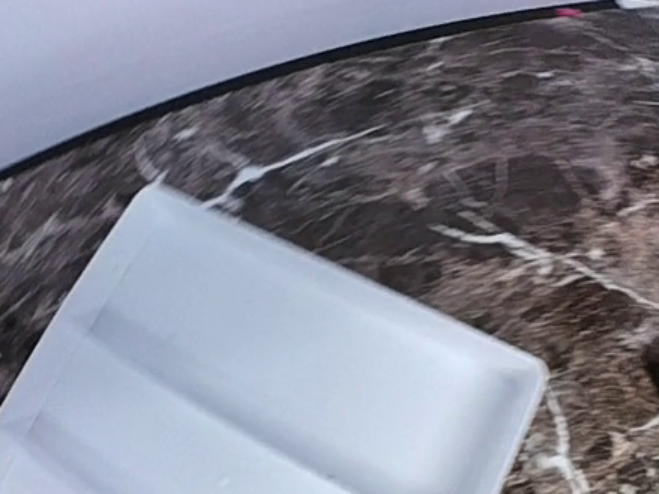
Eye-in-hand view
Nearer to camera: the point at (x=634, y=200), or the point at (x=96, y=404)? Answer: the point at (x=96, y=404)
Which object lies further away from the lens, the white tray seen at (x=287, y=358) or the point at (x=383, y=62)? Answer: the point at (x=383, y=62)
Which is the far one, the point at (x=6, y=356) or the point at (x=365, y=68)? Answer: the point at (x=365, y=68)
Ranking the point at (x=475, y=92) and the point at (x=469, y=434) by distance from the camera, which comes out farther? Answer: the point at (x=475, y=92)
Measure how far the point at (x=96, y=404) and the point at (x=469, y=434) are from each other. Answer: 8.8 inches
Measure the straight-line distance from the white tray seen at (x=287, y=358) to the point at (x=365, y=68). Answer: 9.4 inches
